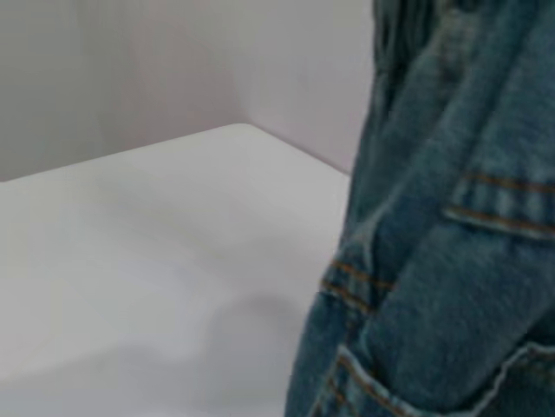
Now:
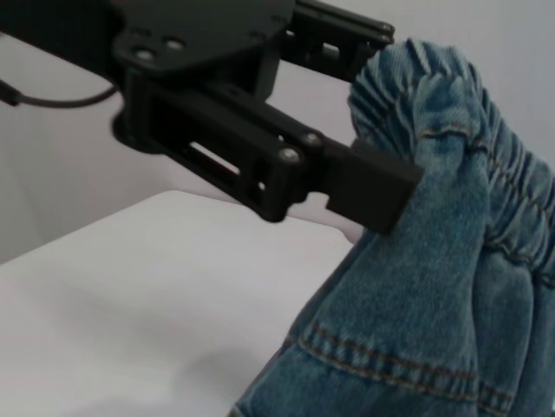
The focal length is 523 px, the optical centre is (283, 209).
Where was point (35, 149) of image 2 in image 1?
[112, 41]
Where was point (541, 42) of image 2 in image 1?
out of view
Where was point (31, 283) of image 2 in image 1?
[77, 202]
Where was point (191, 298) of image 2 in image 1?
[248, 274]
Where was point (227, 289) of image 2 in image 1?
[293, 275]
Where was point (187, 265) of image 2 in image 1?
[251, 226]
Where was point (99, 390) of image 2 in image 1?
[118, 376]
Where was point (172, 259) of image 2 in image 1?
[234, 213]
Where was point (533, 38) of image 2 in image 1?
out of view
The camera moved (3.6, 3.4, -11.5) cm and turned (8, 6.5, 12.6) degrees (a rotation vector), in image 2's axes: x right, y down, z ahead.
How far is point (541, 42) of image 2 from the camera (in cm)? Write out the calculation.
Match in image 1: out of view, so can't triangulate
Estimated depth ≈ 36.2 cm
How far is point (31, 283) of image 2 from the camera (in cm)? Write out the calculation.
Match in image 1: (77, 202)
Lens distortion: small
Without the rotation = (77, 202) rotated by (-8, -6.5, -12.6) degrees = (14, 332)
Disparity in y = 332 − 283 = 49 px
Pixels from centre = 332 − 209 = 123 px
Depth = (focal length × move down − pixels from centre × move ahead) / disparity = (523 × 3.4 − 123 × (-11.5)) / 49 = (1778.2 − (-1414.5)) / 49 = 3192.7 / 49 = 65.2 cm
